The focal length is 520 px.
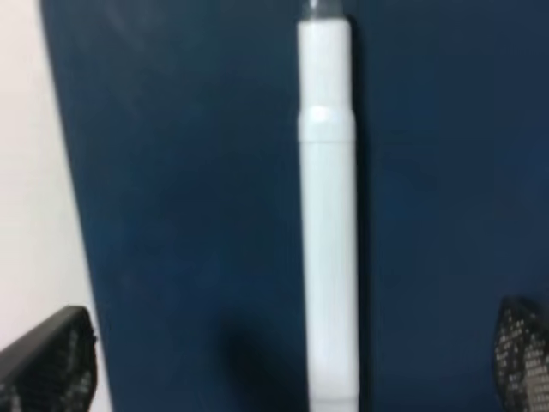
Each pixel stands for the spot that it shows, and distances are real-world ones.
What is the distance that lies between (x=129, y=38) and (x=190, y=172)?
0.04 m

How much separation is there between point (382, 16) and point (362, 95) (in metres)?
0.02

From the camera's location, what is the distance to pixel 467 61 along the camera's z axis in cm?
15.3

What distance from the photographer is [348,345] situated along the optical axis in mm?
161

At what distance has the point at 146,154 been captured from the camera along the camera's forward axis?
0.16 metres

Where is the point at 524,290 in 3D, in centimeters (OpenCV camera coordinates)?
(7.9, 2.7, 16.8)

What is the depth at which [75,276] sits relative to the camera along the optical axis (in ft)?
0.64

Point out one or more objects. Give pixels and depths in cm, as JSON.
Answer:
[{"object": "pen", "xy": [326, 215], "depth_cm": 15.1}, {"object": "notebook", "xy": [190, 172], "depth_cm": 16.4}]

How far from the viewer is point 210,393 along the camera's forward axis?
18.2 centimetres

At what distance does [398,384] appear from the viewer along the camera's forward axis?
17.8 cm

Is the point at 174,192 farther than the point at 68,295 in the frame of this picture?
No

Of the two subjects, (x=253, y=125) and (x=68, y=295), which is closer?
(x=253, y=125)

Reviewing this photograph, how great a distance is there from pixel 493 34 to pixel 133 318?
143 millimetres

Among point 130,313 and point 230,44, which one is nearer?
point 230,44

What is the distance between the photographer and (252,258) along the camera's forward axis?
0.17 metres

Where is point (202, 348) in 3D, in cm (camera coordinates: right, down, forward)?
(-2.5, 4.8, 17.8)

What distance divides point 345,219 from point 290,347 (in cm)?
5.2

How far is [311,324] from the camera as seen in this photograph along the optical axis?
160mm
